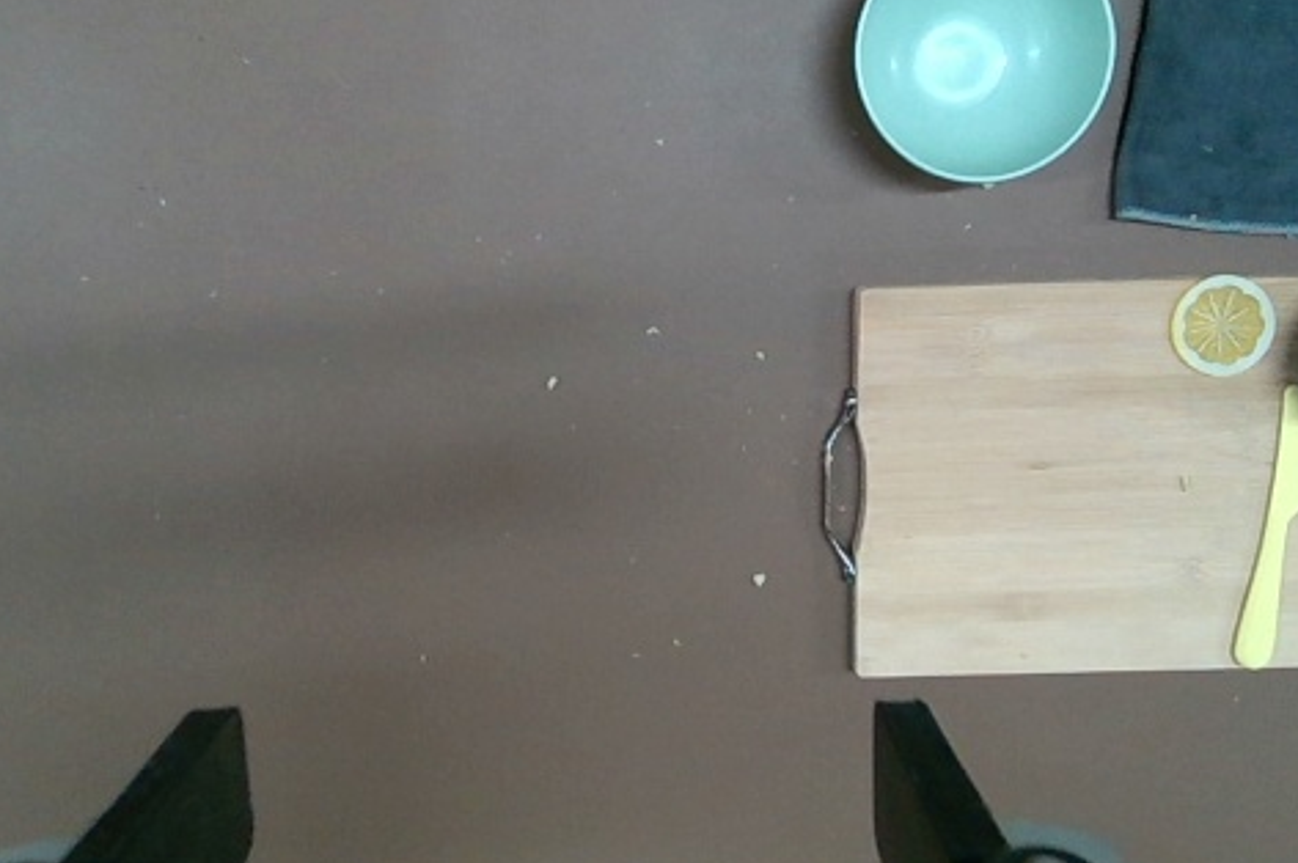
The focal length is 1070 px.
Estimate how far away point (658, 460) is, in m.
0.633
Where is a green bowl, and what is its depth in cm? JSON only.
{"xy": [985, 48], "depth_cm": 57.9}
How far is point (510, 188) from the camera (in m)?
0.608
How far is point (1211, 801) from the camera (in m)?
0.660
